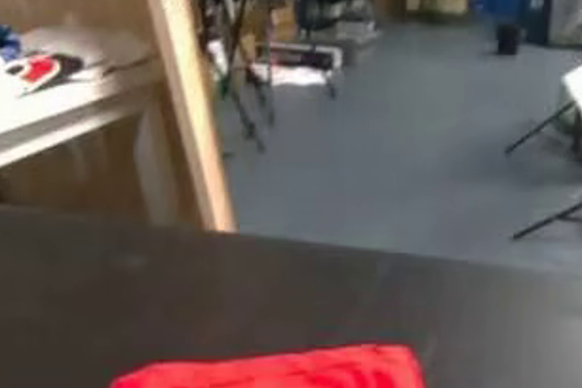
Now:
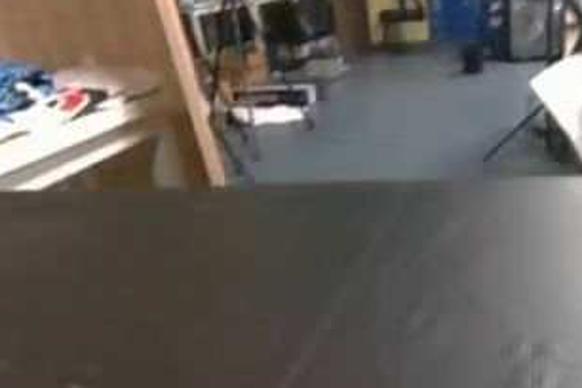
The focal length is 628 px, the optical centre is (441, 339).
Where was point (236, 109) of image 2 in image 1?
[257, 65]
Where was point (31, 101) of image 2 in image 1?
out of view
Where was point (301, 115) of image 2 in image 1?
[323, 80]
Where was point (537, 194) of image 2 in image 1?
[544, 304]
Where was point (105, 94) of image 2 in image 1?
[80, 63]
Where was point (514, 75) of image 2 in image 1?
[549, 61]
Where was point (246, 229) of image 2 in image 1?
[170, 307]
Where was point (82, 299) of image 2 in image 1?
out of view
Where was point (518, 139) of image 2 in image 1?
[544, 135]
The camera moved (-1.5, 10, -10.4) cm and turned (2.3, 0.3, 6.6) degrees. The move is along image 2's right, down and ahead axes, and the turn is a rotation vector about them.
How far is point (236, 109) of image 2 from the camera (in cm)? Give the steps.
Same point in image 1: (257, 65)
Lens distortion: small
Without the rotation = (257, 65) rotated by (-2.3, -0.3, -6.6) degrees = (228, 117)
Disparity in x = 228 - 236 = -8 px, too small to triangulate
Depth by eye: about 437.3 cm
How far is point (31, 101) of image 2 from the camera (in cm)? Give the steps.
Same point in image 1: out of view, so can't triangulate
Depth by eye: about 91.4 cm
